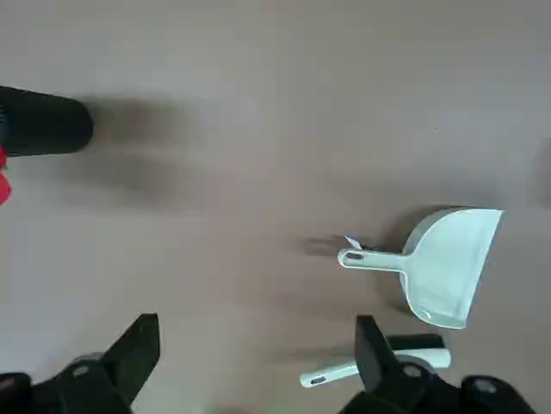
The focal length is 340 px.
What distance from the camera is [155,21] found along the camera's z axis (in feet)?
1.808

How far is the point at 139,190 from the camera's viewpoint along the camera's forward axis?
2.006 ft

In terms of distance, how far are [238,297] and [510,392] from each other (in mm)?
592

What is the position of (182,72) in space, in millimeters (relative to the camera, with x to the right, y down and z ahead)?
(-160, -238, 566)

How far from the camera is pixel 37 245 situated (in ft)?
2.095

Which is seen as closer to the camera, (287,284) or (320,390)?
(287,284)

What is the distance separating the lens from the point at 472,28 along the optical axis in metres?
0.539

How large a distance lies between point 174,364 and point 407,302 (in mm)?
487

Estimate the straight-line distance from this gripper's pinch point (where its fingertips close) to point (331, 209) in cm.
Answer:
46.9

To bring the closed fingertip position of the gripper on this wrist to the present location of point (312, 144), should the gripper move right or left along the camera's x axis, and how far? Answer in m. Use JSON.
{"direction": "right", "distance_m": 0.070}

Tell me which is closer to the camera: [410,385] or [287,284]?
[410,385]

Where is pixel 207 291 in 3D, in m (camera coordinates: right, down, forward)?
(-0.136, 0.156, 0.649)

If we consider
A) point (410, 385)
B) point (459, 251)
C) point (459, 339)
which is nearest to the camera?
point (410, 385)

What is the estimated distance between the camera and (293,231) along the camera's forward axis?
61.9 centimetres

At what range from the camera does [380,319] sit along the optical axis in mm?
653

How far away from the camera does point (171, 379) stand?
0.692 m

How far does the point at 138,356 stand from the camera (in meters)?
0.121

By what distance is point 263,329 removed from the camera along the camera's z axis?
66.3 cm

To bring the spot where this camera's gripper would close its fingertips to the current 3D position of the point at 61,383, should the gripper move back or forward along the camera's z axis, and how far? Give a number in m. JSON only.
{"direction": "back", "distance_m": 0.065}

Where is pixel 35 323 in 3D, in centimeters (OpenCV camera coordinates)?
(-49.0, 22.8, 67.3)

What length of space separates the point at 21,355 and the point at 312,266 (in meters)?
0.631

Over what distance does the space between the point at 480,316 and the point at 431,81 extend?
17.77 inches

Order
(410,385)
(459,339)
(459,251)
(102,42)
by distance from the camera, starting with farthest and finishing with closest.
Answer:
(459,339)
(459,251)
(102,42)
(410,385)

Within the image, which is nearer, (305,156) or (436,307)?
(305,156)

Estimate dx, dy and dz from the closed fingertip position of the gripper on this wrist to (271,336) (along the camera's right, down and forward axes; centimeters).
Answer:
(-0.2, 19.8, 50.9)

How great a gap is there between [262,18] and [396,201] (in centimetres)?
38.7

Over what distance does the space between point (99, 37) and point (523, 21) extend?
69.7 cm
